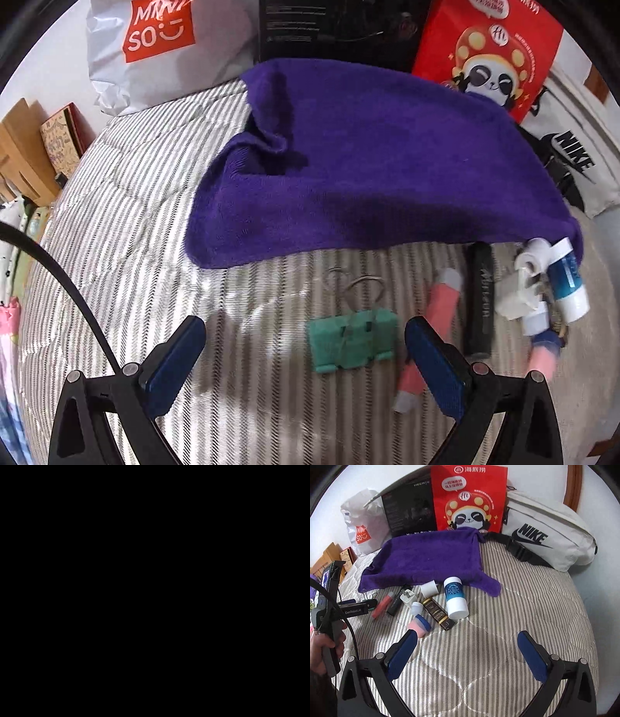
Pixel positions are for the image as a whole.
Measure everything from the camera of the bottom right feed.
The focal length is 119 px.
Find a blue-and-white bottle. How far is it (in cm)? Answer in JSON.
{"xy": [455, 599], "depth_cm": 20.0}
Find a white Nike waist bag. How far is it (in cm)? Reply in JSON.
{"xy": [548, 531], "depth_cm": 24.0}
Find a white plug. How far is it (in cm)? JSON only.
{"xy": [408, 598], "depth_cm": 20.9}
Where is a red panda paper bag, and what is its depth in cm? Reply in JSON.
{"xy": [469, 500], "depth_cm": 28.0}
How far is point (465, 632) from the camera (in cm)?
19.9
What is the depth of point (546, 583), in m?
0.264
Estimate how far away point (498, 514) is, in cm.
31.3
